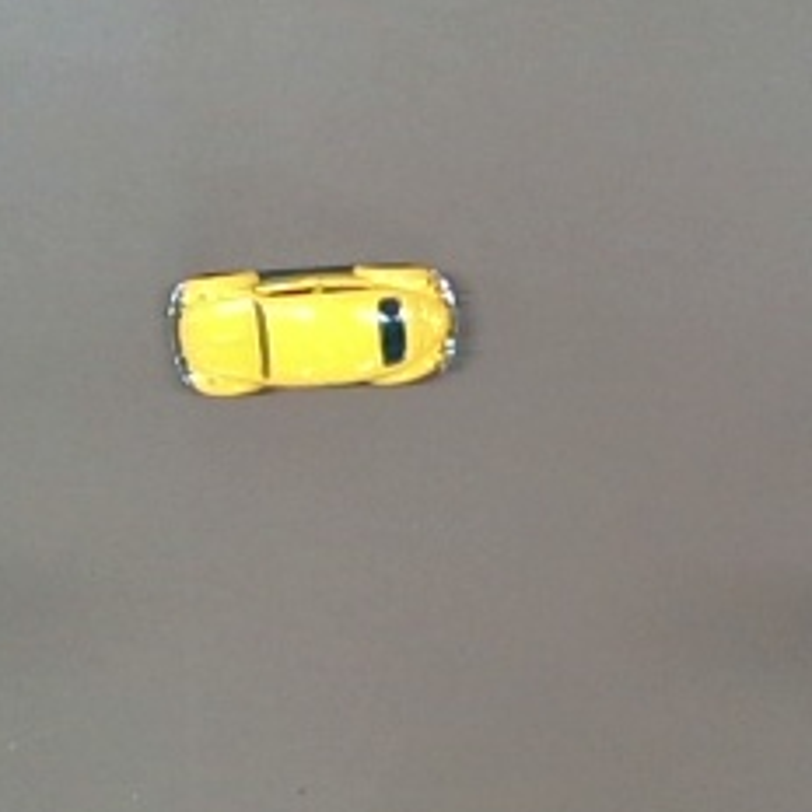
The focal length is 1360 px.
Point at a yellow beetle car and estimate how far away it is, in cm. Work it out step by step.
Location: (323, 327)
Edge pixels: (173, 336), (457, 321)
Size in pixels = √((457 - 173)² + (336 - 321)²) = 284 px
Physical size ≈ 10.9 cm
Distance = focal length · physical size / size in pixels = 1360 · 10.9 / 284 = 52.2 cm
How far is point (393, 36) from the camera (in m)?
0.518
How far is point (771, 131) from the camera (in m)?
0.522
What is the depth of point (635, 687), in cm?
57.4
